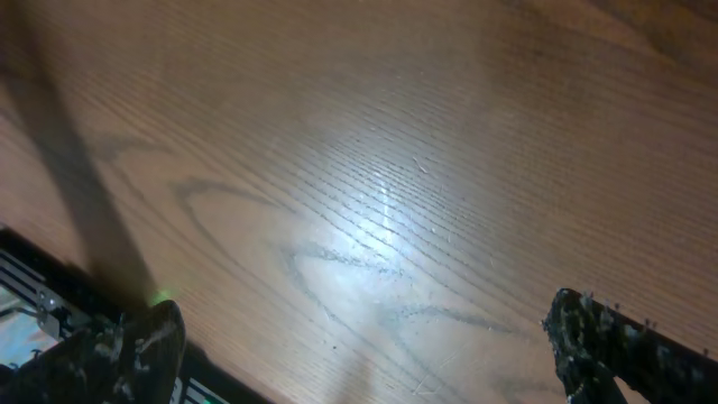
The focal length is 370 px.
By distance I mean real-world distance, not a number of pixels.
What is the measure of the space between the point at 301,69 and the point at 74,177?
0.275m

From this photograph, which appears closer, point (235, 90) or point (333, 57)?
point (333, 57)

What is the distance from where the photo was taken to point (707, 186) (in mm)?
191

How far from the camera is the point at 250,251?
0.309 meters

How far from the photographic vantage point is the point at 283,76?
10.04 inches

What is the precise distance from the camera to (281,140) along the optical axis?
0.885 ft

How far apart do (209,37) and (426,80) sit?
0.537 feet

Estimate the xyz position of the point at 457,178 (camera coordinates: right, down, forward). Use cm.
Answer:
(6.5, -1.4, 23.4)

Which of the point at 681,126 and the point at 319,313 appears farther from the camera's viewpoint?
the point at 319,313

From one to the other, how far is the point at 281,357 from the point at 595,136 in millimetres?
299

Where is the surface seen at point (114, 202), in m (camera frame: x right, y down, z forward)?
(-0.232, 0.002, 0.349)

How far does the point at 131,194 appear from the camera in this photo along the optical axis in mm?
338

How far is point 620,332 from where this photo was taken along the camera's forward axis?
73mm

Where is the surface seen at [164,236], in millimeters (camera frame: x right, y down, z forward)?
(-179, 33, 339)

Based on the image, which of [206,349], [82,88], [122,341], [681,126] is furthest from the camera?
[206,349]

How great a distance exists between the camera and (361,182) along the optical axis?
257mm

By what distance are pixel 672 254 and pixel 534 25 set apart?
0.496 feet

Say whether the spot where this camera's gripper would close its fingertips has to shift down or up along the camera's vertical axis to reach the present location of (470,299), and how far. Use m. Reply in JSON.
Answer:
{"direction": "down", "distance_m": 0.034}

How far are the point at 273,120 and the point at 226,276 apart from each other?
0.151 m

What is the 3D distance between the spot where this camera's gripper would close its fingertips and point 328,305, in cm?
21.0

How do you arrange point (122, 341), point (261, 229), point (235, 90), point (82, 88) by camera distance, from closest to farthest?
1. point (122, 341)
2. point (235, 90)
3. point (261, 229)
4. point (82, 88)

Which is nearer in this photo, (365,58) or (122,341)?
(122,341)

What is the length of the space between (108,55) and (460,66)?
11.26 inches

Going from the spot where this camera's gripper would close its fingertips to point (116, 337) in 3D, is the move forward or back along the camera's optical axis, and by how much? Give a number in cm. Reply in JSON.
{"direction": "back", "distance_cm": 2.3}

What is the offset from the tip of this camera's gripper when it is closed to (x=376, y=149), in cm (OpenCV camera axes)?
(1.4, -6.9, 15.2)

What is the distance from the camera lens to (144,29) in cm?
28.3

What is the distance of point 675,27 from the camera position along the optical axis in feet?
0.585
